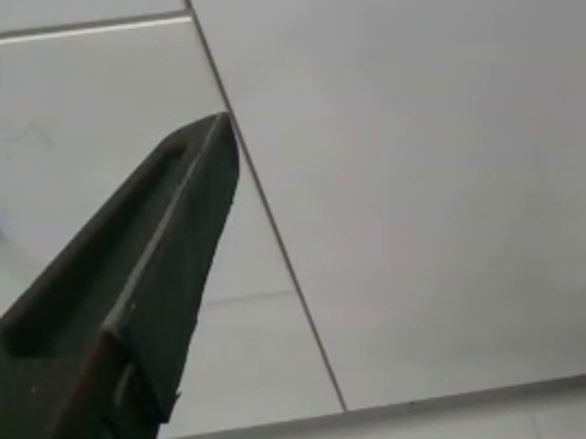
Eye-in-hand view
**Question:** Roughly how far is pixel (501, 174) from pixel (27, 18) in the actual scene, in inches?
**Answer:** In the real scene, pixel (501, 174) and pixel (27, 18) are separated by 8.8 inches, point to point.

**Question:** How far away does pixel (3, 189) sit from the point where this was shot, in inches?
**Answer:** The range from the camera to pixel (3, 189) is 14.6 inches.

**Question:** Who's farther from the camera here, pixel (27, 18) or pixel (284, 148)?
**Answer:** Of pixel (27, 18) and pixel (284, 148), the more distant from the viewpoint is pixel (284, 148).

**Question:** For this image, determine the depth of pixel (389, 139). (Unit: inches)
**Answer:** The estimated depth of pixel (389, 139) from the camera is 13.5 inches.

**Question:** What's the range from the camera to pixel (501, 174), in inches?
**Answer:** Pixel (501, 174) has a depth from the camera of 14.4 inches.

